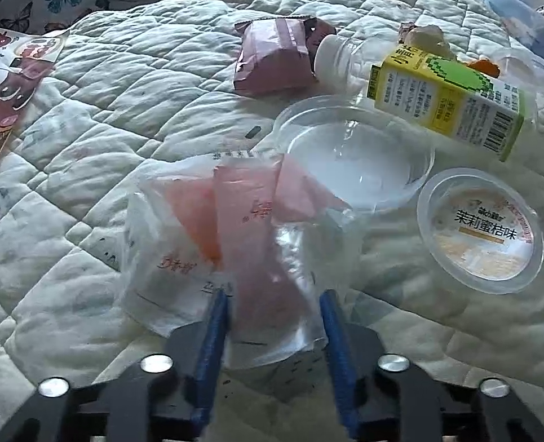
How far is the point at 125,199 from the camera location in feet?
0.662

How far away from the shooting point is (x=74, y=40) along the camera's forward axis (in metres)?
0.358

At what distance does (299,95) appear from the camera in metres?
0.250

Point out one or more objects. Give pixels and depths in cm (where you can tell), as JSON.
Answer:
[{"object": "clear plastic bag", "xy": [233, 246]}, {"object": "quilted bed", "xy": [7, 280], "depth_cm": 17.0}, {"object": "empty clear lid", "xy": [354, 153]}]

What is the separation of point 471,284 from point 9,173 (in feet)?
1.060

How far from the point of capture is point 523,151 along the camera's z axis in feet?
0.699

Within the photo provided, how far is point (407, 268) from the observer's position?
165mm

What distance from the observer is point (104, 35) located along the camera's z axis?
35.7 cm

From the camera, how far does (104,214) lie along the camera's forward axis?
197 millimetres

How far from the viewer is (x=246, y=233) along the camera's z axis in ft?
0.408

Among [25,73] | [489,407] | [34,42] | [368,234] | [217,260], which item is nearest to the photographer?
[489,407]

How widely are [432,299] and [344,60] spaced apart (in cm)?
16.5

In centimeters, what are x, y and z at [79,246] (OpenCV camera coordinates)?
(-11.4, 1.6, 18.5)

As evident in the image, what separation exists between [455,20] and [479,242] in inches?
15.12

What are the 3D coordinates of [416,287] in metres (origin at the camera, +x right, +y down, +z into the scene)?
(0.071, 0.033, 0.159)

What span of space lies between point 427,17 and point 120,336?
46.6 centimetres

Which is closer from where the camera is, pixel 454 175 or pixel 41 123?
pixel 454 175

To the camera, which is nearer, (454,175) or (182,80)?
(454,175)
